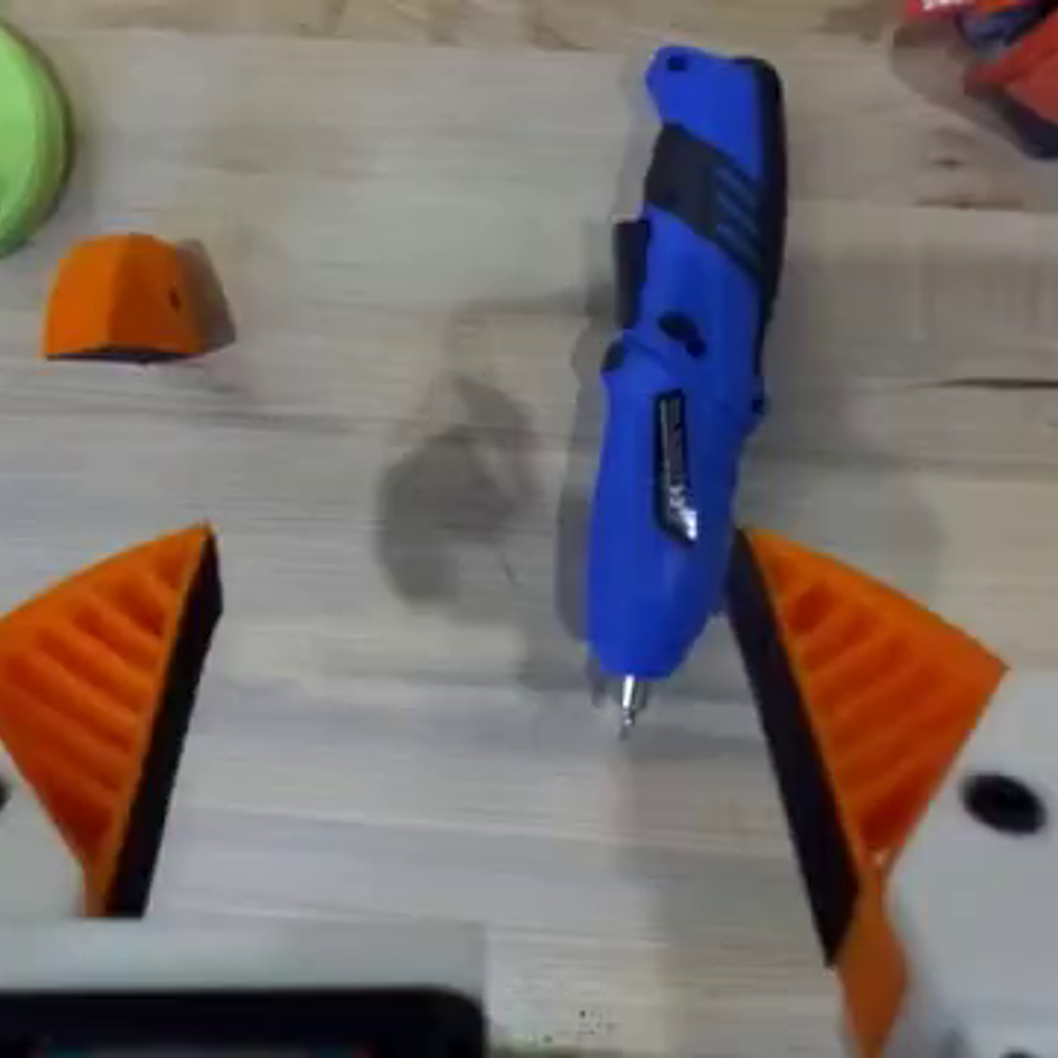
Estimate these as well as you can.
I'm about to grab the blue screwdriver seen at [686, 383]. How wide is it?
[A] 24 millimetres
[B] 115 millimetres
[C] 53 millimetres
[C] 53 millimetres
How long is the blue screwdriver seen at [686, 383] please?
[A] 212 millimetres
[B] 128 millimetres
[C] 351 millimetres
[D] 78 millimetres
[A] 212 millimetres
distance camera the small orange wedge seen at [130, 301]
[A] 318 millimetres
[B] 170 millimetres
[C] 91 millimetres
[A] 318 millimetres
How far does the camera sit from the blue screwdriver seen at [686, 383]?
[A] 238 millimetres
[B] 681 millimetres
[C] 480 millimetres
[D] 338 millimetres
[D] 338 millimetres
